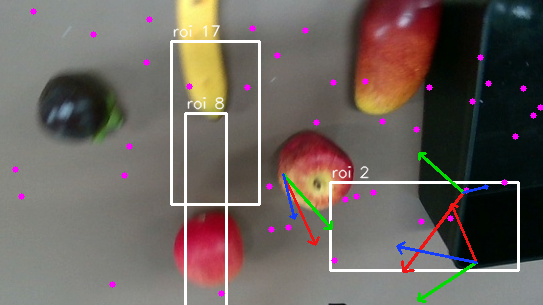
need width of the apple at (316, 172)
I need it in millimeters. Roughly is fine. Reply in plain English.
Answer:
77 mm, roughly.
